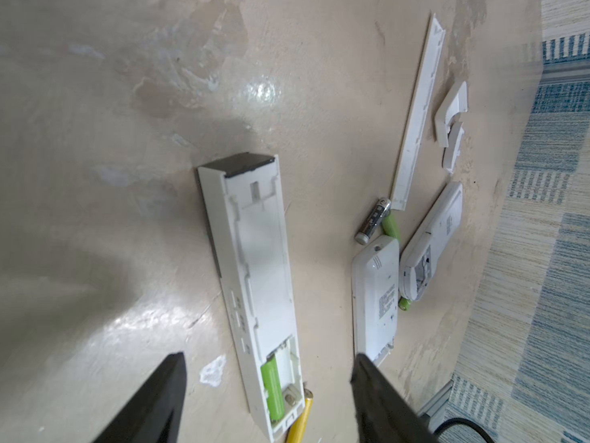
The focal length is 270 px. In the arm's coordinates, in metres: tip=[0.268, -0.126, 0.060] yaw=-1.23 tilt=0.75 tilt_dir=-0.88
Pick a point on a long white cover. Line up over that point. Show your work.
Long white cover: pixel (418, 114)
Spot straight below the gripper: (197, 309)
Offset right in the picture ≈ 0.215 m
Offset up in the picture ≈ 0.097 m
Picture right, in the arm's axes = (cos(yaw), sin(yaw)) = (cos(-1.23), sin(-1.23)) = (0.334, -0.942)
Picture up, in the arm's axes = (-sin(yaw), cos(yaw)) = (0.942, 0.334)
Move = offset right × picture right + offset up × picture up = 0.215 × (0.334, -0.942) + 0.097 × (0.942, 0.334) = (0.163, -0.170) m
Goal = tip + move = (0.268, -0.126) + (0.163, -0.170) = (0.431, -0.296) m
Length of the move = √(0.163² + (-0.170)²) = 0.236 m
Lined up already (within 0.02 m)? 0.236 ≥ 0.02, so no
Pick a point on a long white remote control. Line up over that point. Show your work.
Long white remote control: pixel (255, 273)
Spot straight below the gripper: (197, 309)
Offset right in the picture ≈ 0.016 m
Offset up in the picture ≈ 0.021 m
Picture right, in the arm's axes = (cos(yaw), sin(yaw)) = (cos(-1.23), sin(-1.23)) = (0.334, -0.942)
Picture up, in the arm's axes = (-sin(yaw), cos(yaw)) = (0.942, 0.334)
Move = offset right × picture right + offset up × picture up = 0.016 × (0.334, -0.942) + 0.021 × (0.942, 0.334) = (0.025, -0.008) m
Goal = tip + move = (0.268, -0.126) + (0.025, -0.008) = (0.293, -0.134) m
Length of the move = √(0.025² + (-0.008)²) = 0.026 m
Lined up already (within 0.02 m)? 0.026 ≥ 0.02, so no
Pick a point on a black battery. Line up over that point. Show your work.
Black battery: pixel (372, 221)
Spot straight below the gripper: (197, 309)
Offset right in the picture ≈ 0.145 m
Offset up in the picture ≈ 0.017 m
Picture right, in the arm's axes = (cos(yaw), sin(yaw)) = (cos(-1.23), sin(-1.23)) = (0.334, -0.942)
Picture up, in the arm's axes = (-sin(yaw), cos(yaw)) = (0.942, 0.334)
Move = offset right × picture right + offset up × picture up = 0.145 × (0.334, -0.942) + 0.017 × (0.942, 0.334) = (0.064, -0.131) m
Goal = tip + move = (0.268, -0.126) + (0.064, -0.131) = (0.332, -0.257) m
Length of the move = √(0.064² + (-0.131)²) = 0.146 m
Lined up already (within 0.02 m)? 0.146 ≥ 0.02, so no
